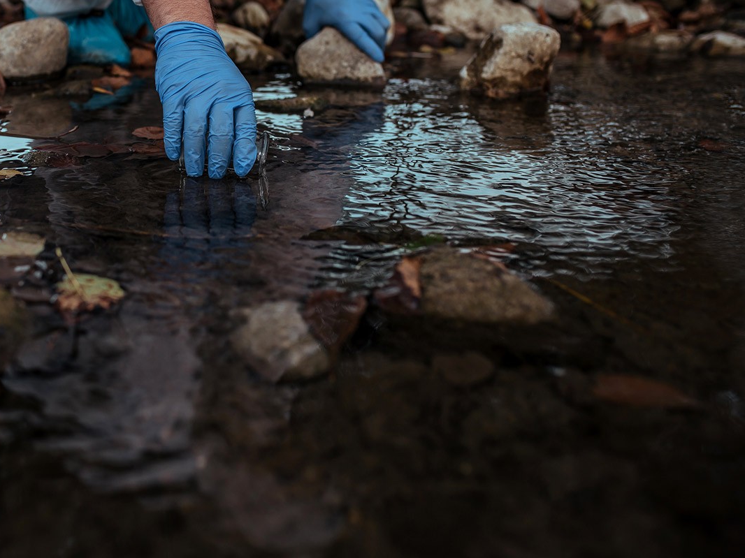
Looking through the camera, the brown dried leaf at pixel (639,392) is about 22.8 in away.
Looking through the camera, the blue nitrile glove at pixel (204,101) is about 39.1 in away.
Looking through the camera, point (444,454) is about 20.9 in away.
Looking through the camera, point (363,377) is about 23.5 in away.
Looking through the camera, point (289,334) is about 24.3 in away.
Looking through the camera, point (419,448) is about 21.0 in away.
